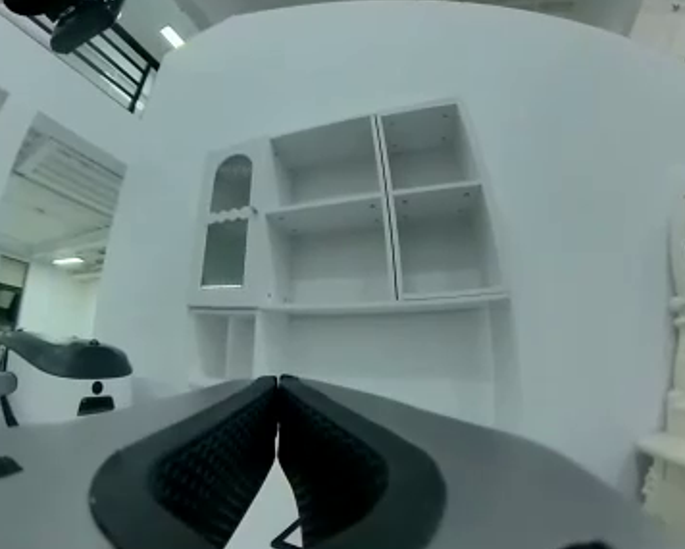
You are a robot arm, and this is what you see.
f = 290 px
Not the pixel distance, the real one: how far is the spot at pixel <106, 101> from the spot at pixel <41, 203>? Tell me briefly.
Roughly 2.16 m.
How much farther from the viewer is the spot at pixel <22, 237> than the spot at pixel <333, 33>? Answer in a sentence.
My estimate is 1.74 m.
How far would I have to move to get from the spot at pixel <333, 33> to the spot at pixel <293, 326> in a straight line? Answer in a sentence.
I'd say 1.64 m.
